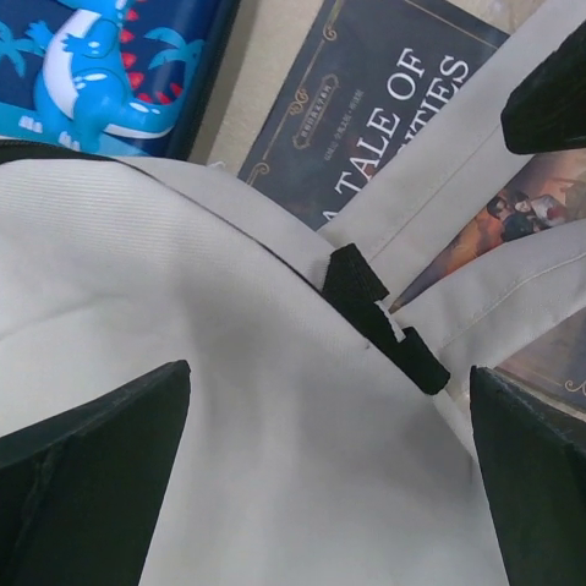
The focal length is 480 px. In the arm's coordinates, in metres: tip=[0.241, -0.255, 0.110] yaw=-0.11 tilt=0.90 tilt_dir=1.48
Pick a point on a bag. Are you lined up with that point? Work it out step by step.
Bag: pixel (323, 471)
Where the gripper would land if lowered straight down: (327, 376)
Error right in the picture ≈ -0.003 m
Error up in the picture ≈ -0.037 m
Picture right, in the arm's axes = (cos(yaw), sin(yaw)) = (cos(-0.11), sin(-0.11)) = (0.994, -0.110)
Picture up, in the arm's axes = (-sin(yaw), cos(yaw)) = (0.110, 0.994)
Move = error right × picture right + error up × picture up = -0.003 × (0.994, -0.110) + (-0.037) × (0.110, 0.994) = (-0.007, -0.036) m
Goal = tip + move = (0.241, -0.255) + (-0.007, -0.036) = (0.234, -0.291) m
Length of the move = √((-0.007)² + (-0.036)²) = 0.037 m
Lined up (within 0.02 m)? 0.037 ≥ 0.02, so no
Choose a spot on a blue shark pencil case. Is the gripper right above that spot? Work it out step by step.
Blue shark pencil case: pixel (92, 76)
Where the gripper would land if lowered straight down: (327, 376)
Error right in the picture ≈ -0.104 m
Error up in the picture ≈ 0.119 m
Picture right, in the arm's axes = (cos(yaw), sin(yaw)) = (cos(-0.11), sin(-0.11)) = (0.994, -0.110)
Picture up, in the arm's axes = (-sin(yaw), cos(yaw)) = (0.110, 0.994)
Move = error right × picture right + error up × picture up = -0.104 × (0.994, -0.110) + 0.119 × (0.110, 0.994) = (-0.090, 0.130) m
Goal = tip + move = (0.241, -0.255) + (-0.090, 0.130) = (0.151, -0.125) m
Length of the move = √((-0.090)² + 0.130²) = 0.158 m
Lined up (within 0.02 m)? 0.158 ≥ 0.02, so no
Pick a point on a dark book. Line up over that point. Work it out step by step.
Dark book: pixel (379, 64)
Where the gripper would land if lowered straight down: (327, 376)
Error right in the picture ≈ 0.019 m
Error up in the picture ≈ 0.140 m
Picture right, in the arm's axes = (cos(yaw), sin(yaw)) = (cos(-0.11), sin(-0.11)) = (0.994, -0.110)
Picture up, in the arm's axes = (-sin(yaw), cos(yaw)) = (0.110, 0.994)
Move = error right × picture right + error up × picture up = 0.019 × (0.994, -0.110) + 0.140 × (0.110, 0.994) = (0.034, 0.137) m
Goal = tip + move = (0.241, -0.255) + (0.034, 0.137) = (0.275, -0.118) m
Length of the move = √(0.034² + 0.137²) = 0.141 m
Already lined up (within 0.02 m)? 0.141 ≥ 0.02, so no
